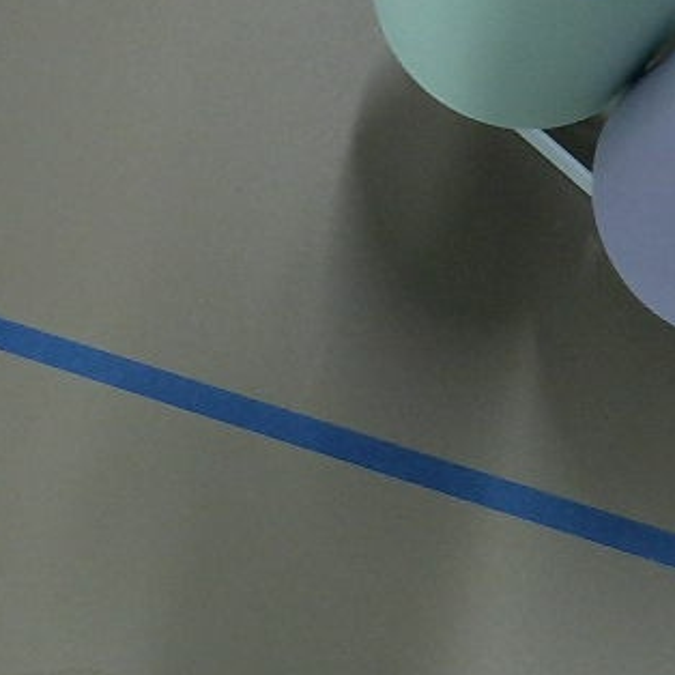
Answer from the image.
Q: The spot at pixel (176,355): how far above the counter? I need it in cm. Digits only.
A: 0.0
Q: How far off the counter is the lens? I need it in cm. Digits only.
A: 31.0
